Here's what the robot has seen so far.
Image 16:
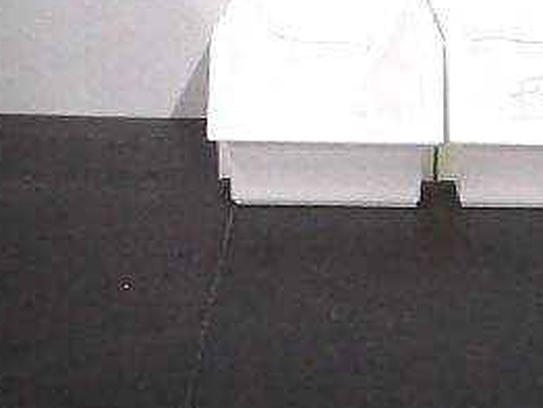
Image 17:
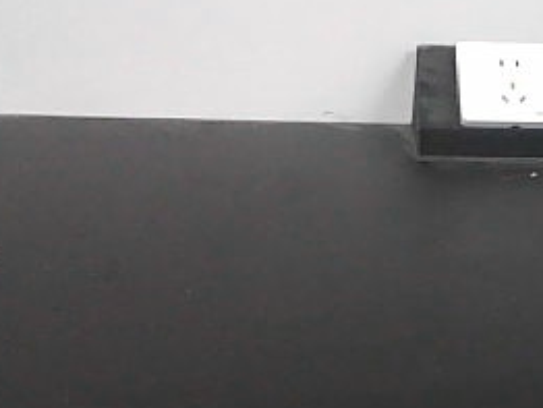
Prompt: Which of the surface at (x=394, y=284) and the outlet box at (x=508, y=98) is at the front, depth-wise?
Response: surface at (x=394, y=284)

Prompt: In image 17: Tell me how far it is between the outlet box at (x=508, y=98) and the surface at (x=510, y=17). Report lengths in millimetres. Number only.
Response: 86

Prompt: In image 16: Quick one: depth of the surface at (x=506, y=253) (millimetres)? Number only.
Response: 620

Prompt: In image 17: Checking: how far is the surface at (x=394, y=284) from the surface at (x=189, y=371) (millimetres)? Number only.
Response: 143

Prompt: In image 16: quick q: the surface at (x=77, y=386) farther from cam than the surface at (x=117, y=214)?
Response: no

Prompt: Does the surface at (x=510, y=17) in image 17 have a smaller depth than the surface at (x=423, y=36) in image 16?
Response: no

